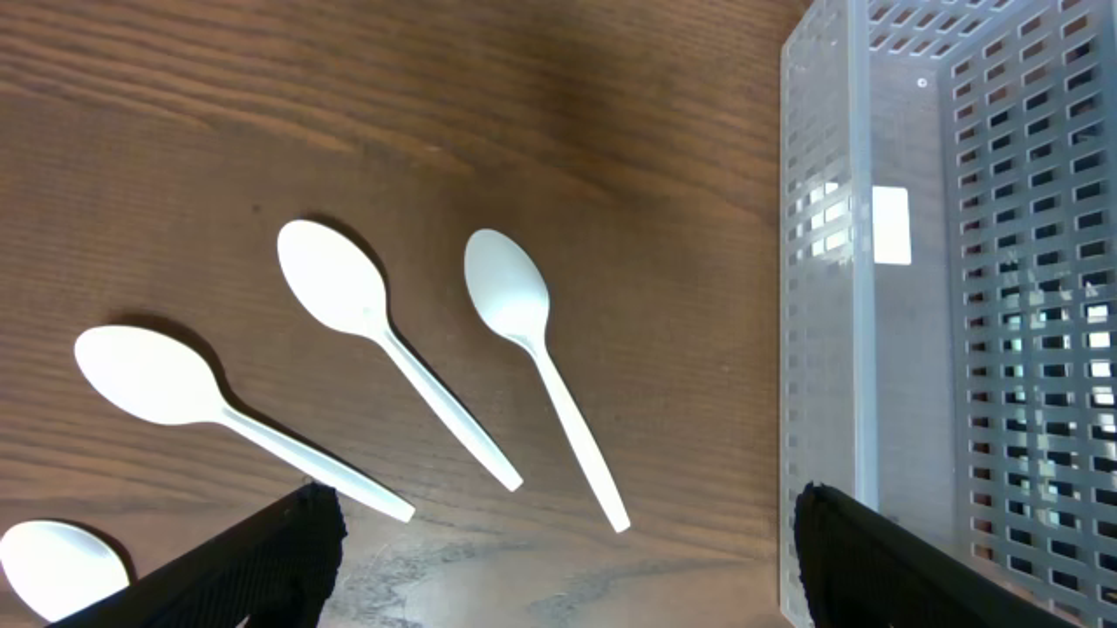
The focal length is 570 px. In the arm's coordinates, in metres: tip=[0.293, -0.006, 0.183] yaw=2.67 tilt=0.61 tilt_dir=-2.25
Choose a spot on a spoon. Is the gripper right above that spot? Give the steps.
Spoon: at (145, 372)
Spot straight below the gripper: (505, 433)
Offset right in the picture: about -0.169 m
Offset up in the picture: about 0.027 m
Picture right, in the arm's axes = (cos(yaw), sin(yaw)) = (cos(2.67), sin(2.67)) = (-0.891, 0.454)
Picture up, in the arm's axes = (-sin(yaw), cos(yaw)) = (-0.454, -0.891)
Move = offset right * picture right + offset up * picture up = -0.169 * (-0.891, 0.454) + 0.027 * (-0.454, -0.891) = (0.138, -0.101) m
Goal = tip + move = (0.293, -0.006) + (0.138, -0.101) = (0.431, -0.107) m
Distance to move = sqrt(0.138^2 + (-0.101)^2) = 0.171 m
Lined up (within 0.02 m)? 0.171 >= 0.02, so no
